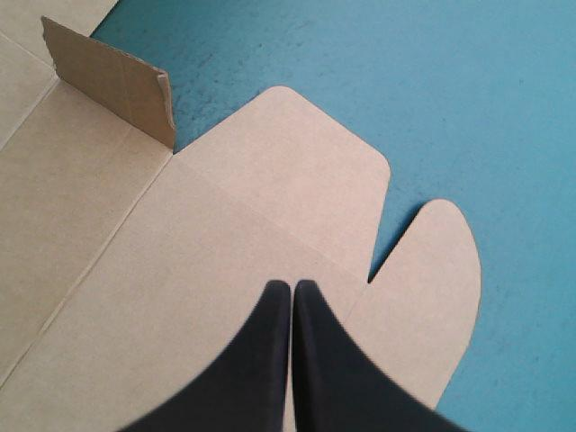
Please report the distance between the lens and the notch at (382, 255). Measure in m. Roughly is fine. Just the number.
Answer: 0.37
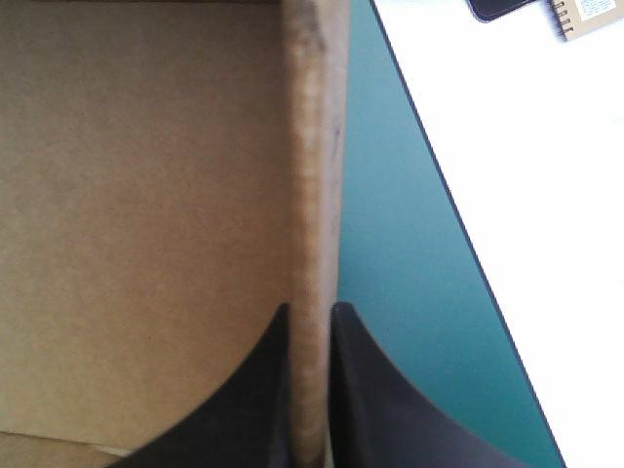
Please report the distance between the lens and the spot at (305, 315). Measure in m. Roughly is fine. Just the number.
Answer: 0.08
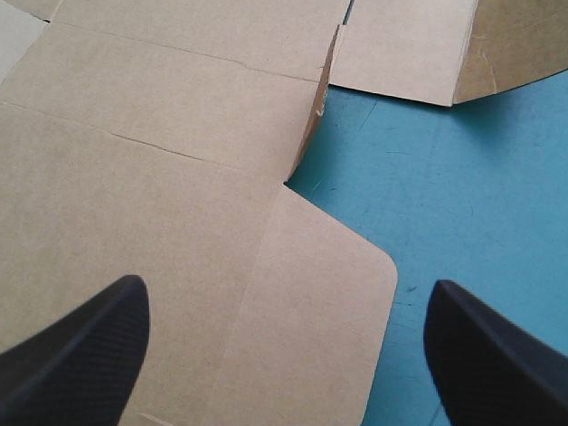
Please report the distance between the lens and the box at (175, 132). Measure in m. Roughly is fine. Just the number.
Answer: 0.37
